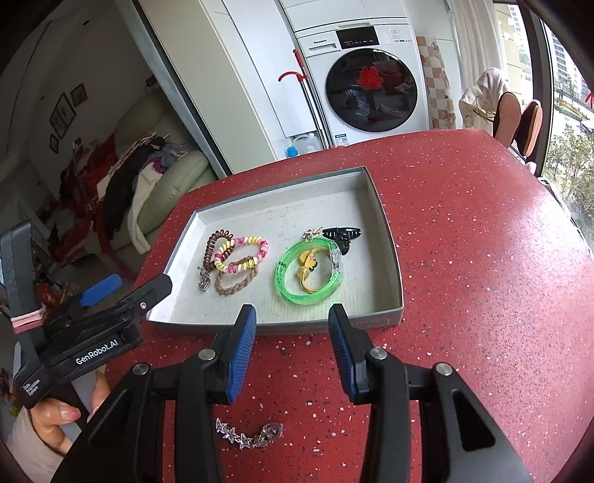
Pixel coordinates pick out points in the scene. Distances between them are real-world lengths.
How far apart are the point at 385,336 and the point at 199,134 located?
117.7 centimetres

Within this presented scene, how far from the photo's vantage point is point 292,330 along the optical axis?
0.19 meters

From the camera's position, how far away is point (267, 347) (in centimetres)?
21.1

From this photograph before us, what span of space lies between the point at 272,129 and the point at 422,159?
940 millimetres

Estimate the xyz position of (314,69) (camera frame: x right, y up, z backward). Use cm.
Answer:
(12.0, 92.4, -86.7)

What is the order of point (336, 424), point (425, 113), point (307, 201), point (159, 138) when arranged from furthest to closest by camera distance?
point (159, 138) → point (425, 113) → point (307, 201) → point (336, 424)

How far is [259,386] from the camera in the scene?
18.7 cm

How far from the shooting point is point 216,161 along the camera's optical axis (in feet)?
3.60

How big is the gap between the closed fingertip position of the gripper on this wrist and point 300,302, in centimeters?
8.9

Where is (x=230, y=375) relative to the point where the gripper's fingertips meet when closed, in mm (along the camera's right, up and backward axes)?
(-22, -6, 60)

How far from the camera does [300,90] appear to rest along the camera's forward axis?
100.5 cm

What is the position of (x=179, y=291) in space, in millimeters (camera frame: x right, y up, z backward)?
(-162, -56, -304)

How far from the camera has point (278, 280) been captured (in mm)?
240

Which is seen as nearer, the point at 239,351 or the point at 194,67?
the point at 239,351

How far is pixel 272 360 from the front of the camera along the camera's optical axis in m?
0.20

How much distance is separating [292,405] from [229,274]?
0.18m

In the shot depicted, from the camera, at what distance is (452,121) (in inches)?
36.08

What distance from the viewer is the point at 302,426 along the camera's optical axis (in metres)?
0.15

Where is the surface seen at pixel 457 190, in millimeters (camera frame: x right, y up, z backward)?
(232, 88, -248)

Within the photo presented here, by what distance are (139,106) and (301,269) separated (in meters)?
1.75

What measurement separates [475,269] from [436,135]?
0.32 m

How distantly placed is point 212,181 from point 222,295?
1.08m

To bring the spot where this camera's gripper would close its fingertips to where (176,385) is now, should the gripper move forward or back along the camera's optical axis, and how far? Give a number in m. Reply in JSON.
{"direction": "back", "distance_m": 0.065}

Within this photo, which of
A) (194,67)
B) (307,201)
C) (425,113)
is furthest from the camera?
(425,113)

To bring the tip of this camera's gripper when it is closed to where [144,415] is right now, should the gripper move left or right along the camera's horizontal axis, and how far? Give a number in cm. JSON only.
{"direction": "left", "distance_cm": 4.5}

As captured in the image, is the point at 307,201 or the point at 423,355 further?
the point at 307,201

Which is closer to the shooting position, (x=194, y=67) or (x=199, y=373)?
(x=199, y=373)
